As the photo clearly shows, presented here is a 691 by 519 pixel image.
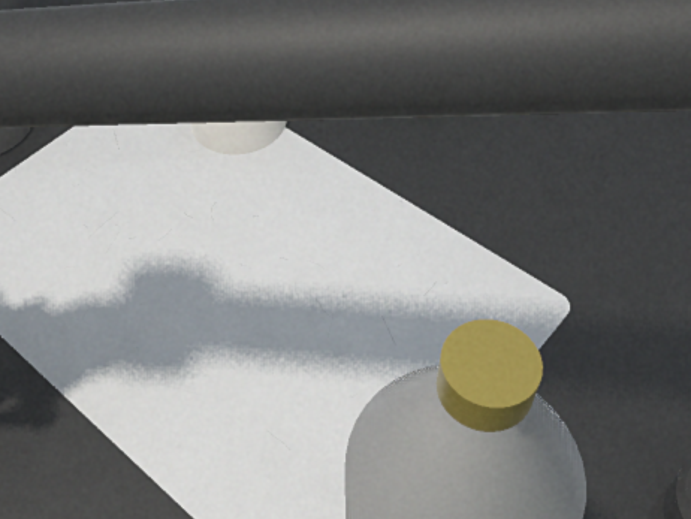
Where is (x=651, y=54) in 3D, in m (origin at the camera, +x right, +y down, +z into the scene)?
(0.088, -0.059, 0.244)

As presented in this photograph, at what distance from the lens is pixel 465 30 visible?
0.252 m

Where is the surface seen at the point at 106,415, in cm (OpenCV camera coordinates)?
(-16.6, 10.7, 58.5)

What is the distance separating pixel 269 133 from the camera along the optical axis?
2.398 feet

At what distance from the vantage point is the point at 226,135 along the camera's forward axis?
0.714 m

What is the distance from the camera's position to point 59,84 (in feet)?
0.930

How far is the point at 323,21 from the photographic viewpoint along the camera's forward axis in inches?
10.34

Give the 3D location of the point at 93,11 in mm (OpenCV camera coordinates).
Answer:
(-88, -86, 285)

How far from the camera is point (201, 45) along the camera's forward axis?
27.0cm

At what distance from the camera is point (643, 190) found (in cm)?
70.7

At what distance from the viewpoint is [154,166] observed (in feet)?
2.378

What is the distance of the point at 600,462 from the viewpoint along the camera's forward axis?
566mm
